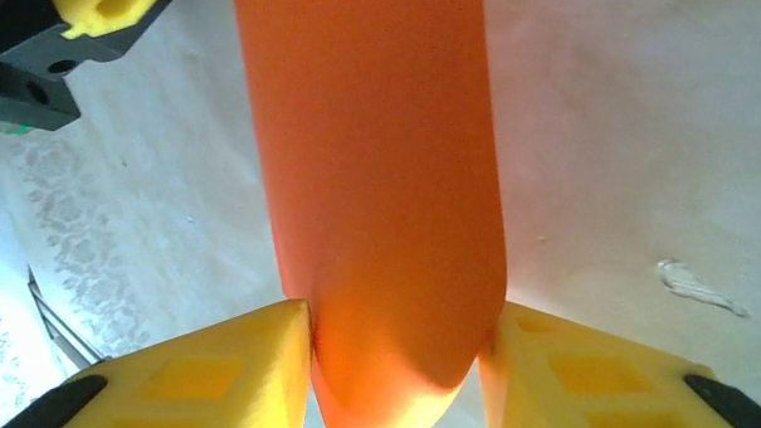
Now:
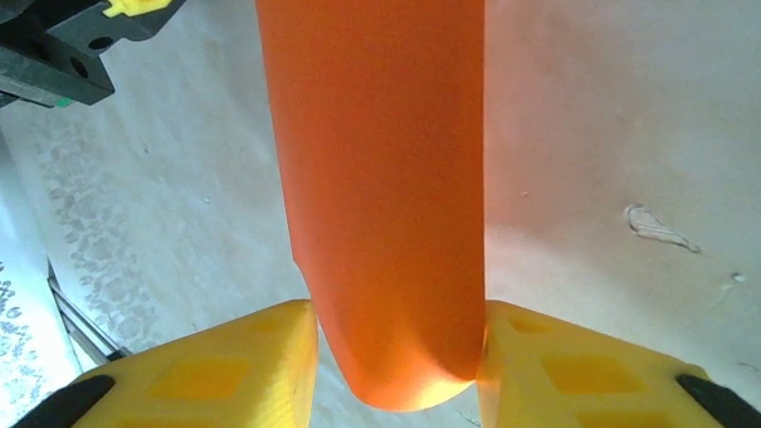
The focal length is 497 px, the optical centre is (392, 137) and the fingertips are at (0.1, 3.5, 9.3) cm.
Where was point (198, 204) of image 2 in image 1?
[180, 222]
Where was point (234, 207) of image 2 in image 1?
[218, 227]
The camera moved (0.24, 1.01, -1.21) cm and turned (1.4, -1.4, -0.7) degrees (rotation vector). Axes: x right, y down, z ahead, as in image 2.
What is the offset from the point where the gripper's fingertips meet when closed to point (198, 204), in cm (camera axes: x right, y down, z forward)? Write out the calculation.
Same point in image 1: (180, 222)
Lens distortion: small
Without the rotation = (180, 222) rotated by (-1.4, 1.4, 0.7) degrees = (192, 231)
Parallax in y = 231 - 204 = 27 px
Pixels from centre = 231 - 137 = 94 px
Depth = (focal length × move down - pixels from centre × move ahead) / parallax = (497 × 1.01 - 94 × (-1.21)) / 27 = (501.97 - (-113.74)) / 27 = 615.71 / 27 = 22.8 cm
Right of the camera = (x - centre x) × depth / focal length = (198 - 392) × 22.8 / 497 = -8.9 cm
Down from the camera = (y - centre y) × depth / focal length = (204 - 137) × 22.8 / 497 = 3.1 cm
From the fingertips = (right, down, depth) - fingertips = (-8.9, 3.1, 22.8) - (0.1, 3.5, 9.3) = (-9.0, -0.4, 13.5) cm
Between the fingers? no
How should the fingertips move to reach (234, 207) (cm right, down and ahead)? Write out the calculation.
Same point in image 1: (218, 227)
Lens distortion: small
Without the rotation = (218, 227) rotated by (-1.4, 1.4, 0.7) degrees = (230, 237)
Parallax in y = 237 - 207 = 30 px
Pixels from centre = 237 - 137 = 100 px
Depth = (focal length × move down - pixels from centre × move ahead) / parallax = (497 × 1.01 - 100 × (-1.21)) / 30 = (501.97 - (-121)) / 30 = 622.97 / 30 = 20.8 cm
Right of the camera = (x - centre x) × depth / focal length = (234 - 392) × 20.8 / 497 = -6.6 cm
Down from the camera = (y - centre y) × depth / focal length = (207 - 137) × 20.8 / 497 = 2.9 cm
From the fingertips = (right, down, depth) - fingertips = (-6.6, 2.9, 20.8) - (0.1, 3.5, 9.3) = (-6.7, -0.6, 11.5) cm
Between the fingers? no
